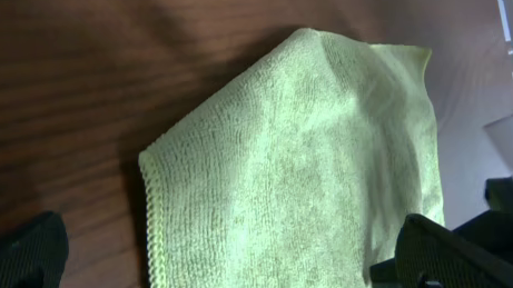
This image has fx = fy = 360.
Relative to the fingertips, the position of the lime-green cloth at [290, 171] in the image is higher.
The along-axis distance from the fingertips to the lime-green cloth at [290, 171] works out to 7.8 cm.
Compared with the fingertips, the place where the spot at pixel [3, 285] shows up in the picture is lower.
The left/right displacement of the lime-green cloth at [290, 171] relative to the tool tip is 3.2 cm right.
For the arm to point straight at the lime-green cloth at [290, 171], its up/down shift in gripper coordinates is 3.8 cm down.
